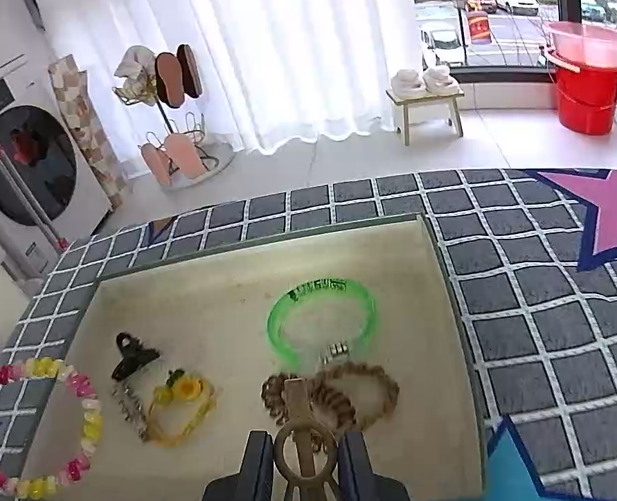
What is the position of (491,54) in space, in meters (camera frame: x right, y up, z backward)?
(0.819, 0.942, -1.688)

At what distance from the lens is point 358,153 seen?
1.682m

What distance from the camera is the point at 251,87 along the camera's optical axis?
5.735 feet

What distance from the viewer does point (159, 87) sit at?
5.121 feet

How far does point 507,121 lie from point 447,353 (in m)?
1.743

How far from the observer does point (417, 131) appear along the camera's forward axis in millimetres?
1735

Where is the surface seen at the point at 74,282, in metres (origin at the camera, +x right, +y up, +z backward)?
(-0.263, -0.026, -0.429)

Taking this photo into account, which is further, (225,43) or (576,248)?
(225,43)

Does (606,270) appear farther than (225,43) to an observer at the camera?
No

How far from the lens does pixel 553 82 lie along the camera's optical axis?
1.596 m

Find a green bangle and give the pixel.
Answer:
(321, 317)

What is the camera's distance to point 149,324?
0.333 meters

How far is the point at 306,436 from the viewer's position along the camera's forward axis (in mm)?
117

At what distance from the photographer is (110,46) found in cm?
165.8

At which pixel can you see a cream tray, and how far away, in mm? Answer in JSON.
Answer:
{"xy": [93, 324], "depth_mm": 335}

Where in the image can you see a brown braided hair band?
[356,396]

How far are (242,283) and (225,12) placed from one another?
62.75 inches

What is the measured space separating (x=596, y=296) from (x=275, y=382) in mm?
229

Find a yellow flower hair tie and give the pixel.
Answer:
[183,403]

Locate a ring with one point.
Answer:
(307, 462)

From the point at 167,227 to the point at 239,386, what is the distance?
0.249 metres

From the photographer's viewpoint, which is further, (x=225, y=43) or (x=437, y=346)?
(x=225, y=43)
